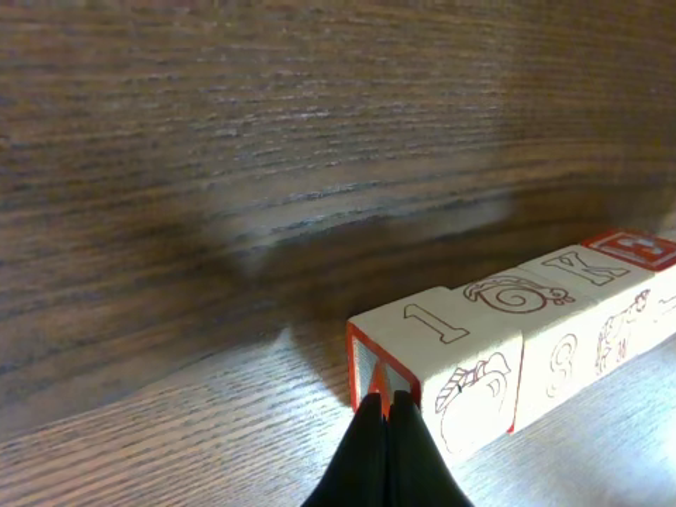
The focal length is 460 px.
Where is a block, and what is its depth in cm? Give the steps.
Pixel: (433, 344)
Endpoints: (352, 318), (514, 410)
Size in the image = sqrt((514 - 352)^2 + (410 - 318)^2) = 186 px
Physical size ≈ 4.3 cm
Distance = focal length * physical size / size in the image = 460 * 4.3 / 186 = 10.6 cm
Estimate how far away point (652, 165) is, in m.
0.176
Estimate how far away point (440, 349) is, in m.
0.097
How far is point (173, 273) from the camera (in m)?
0.085
